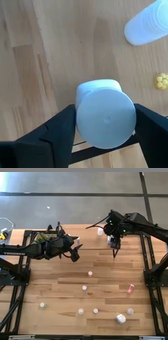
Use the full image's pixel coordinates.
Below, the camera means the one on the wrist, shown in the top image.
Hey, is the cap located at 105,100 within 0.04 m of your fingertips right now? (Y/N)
Y

